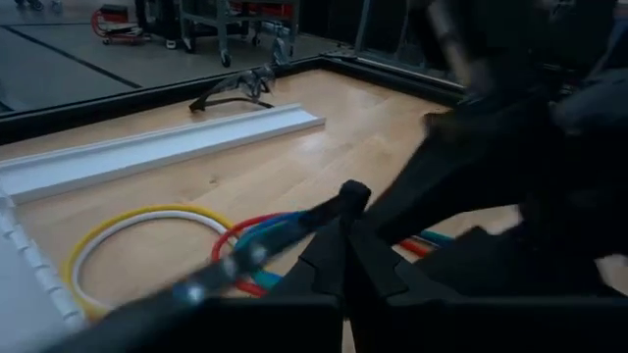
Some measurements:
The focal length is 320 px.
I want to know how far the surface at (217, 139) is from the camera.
32.3cm

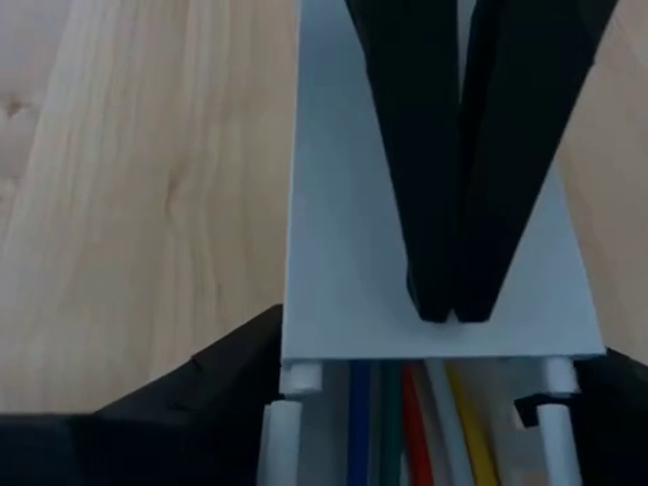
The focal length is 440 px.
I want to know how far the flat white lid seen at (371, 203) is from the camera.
8.4cm

